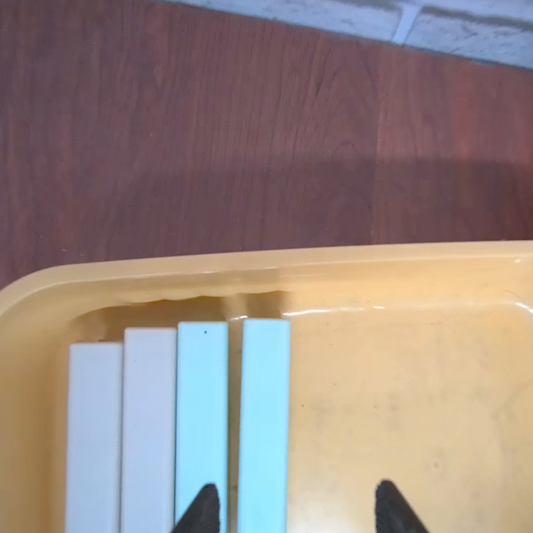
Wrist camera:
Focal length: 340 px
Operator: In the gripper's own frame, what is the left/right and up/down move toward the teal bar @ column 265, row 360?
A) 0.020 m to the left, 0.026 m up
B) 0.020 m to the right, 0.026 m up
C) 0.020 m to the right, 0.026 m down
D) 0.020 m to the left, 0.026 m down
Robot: D)
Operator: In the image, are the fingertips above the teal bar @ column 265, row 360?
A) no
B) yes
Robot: A)
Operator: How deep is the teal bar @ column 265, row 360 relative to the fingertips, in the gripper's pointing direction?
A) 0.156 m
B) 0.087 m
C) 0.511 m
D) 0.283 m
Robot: B)
